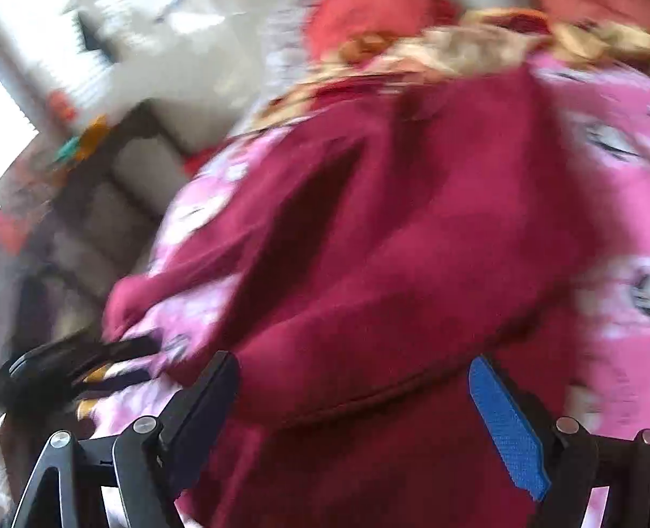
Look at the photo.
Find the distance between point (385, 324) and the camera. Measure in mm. Roughly 242 mm
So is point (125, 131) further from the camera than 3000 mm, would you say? No
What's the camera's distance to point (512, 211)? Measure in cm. Roughly 21.2 cm
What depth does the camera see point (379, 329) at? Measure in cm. Roughly 24.2 cm
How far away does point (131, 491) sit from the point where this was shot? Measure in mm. Roughly 49 mm
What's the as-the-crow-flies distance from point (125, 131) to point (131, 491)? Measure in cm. Roughly 181.9 cm
